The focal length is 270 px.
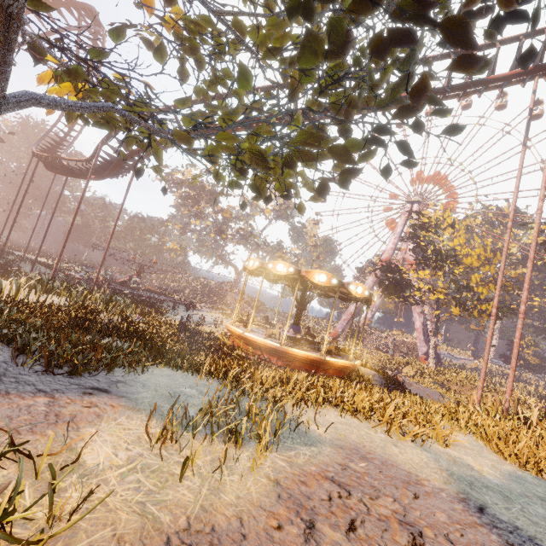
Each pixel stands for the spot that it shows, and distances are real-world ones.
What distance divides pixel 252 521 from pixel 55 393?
2.81 meters

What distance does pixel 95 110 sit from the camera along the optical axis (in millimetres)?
1718

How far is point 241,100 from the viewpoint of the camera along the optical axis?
380 centimetres

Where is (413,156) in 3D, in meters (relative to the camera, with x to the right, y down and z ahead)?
(1.47, -1.22, 2.86)

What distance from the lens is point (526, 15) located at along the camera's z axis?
215 centimetres

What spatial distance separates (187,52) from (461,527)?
610 centimetres

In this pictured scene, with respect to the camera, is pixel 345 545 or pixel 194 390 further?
pixel 194 390

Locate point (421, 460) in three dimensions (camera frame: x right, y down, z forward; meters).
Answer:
(2.42, 3.05, 4.45)

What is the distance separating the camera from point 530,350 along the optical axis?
4706 centimetres

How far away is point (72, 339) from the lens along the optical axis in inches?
206

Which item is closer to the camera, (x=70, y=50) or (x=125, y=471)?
(x=125, y=471)

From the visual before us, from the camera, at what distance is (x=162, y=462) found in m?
2.70

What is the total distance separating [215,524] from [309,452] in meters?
1.86

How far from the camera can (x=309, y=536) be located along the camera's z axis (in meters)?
2.29

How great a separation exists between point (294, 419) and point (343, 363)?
8834 mm

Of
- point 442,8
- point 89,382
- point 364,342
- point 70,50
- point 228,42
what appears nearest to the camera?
point 228,42

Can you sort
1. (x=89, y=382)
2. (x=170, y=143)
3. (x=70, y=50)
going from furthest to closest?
1. (x=89, y=382)
2. (x=170, y=143)
3. (x=70, y=50)

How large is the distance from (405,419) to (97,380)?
6.06 m

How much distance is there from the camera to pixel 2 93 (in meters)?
1.27

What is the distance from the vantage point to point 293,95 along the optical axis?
2453 millimetres

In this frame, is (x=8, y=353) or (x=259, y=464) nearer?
(x=259, y=464)

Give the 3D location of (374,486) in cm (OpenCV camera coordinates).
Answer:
(122, 258, 330)

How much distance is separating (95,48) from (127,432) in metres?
4.08
